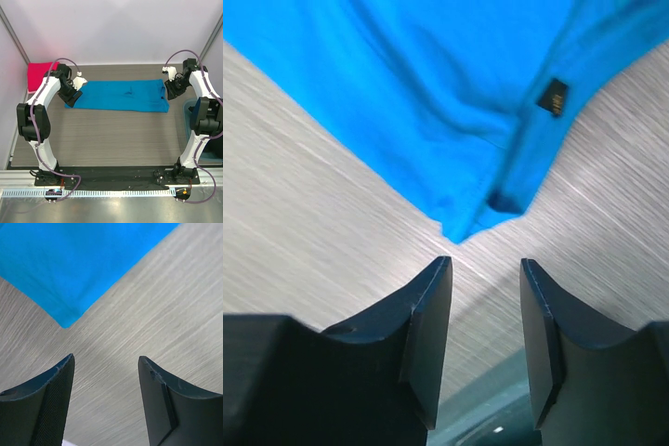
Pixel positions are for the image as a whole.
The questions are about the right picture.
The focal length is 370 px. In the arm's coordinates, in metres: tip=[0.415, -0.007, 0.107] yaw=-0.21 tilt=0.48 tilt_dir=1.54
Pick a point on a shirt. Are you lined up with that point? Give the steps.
Shirt: pixel (424, 84)
Going straight down, the gripper lands at: (498, 199)
Offset right in the image ≈ -0.043 m
Offset up in the image ≈ 0.067 m
Image right, in the arm's axes = (cos(yaw), sin(yaw)) = (cos(-0.21), sin(-0.21)) = (0.978, -0.208)
Image up, in the arm's axes = (-sin(yaw), cos(yaw)) = (0.208, 0.978)
Move = offset right × image right + offset up × image up = -0.043 × (0.978, -0.208) + 0.067 × (0.208, 0.978) = (-0.028, 0.074) m
Target = tip + move = (0.415, -0.007) + (-0.028, 0.074) = (0.387, 0.067) m
Distance to move = √((-0.028)² + 0.074²) = 0.079 m
Lined up (within 0.02 m)? 0.079 ≥ 0.02, so no
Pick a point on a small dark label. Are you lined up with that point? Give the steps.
Small dark label: pixel (555, 95)
Going straight down, the gripper lands at: (498, 199)
Offset right in the image ≈ 0.030 m
Offset up in the image ≈ 0.062 m
Image right, in the arm's axes = (cos(yaw), sin(yaw)) = (cos(-0.21), sin(-0.21)) = (0.978, -0.208)
Image up, in the arm's axes = (-sin(yaw), cos(yaw)) = (0.208, 0.978)
Move = offset right × image right + offset up × image up = 0.030 × (0.978, -0.208) + 0.062 × (0.208, 0.978) = (0.042, 0.054) m
Target = tip + move = (0.415, -0.007) + (0.042, 0.054) = (0.457, 0.047) m
Distance to move = √(0.042² + 0.054²) = 0.068 m
Lined up (within 0.02 m)? 0.068 ≥ 0.02, so no
